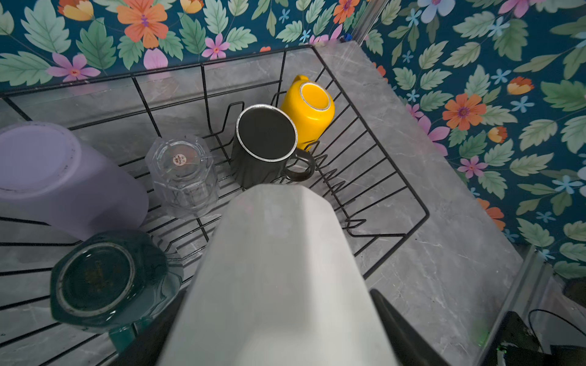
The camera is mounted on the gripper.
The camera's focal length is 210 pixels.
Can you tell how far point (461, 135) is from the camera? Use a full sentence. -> The scene depth at point (461, 135) is 55.5 centimetres.
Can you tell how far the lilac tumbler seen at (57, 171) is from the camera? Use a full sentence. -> The scene depth at the lilac tumbler seen at (57, 171) is 15.2 centimetres.
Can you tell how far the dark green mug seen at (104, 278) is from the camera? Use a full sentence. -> The scene depth at the dark green mug seen at (104, 278) is 15.1 centimetres.
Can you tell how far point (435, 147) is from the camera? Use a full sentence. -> The scene depth at point (435, 147) is 55.5 centimetres.
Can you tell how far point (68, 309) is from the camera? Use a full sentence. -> The scene depth at point (68, 309) is 14.0 centimetres.
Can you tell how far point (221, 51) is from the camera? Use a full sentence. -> The scene depth at point (221, 51) is 45.3 centimetres.
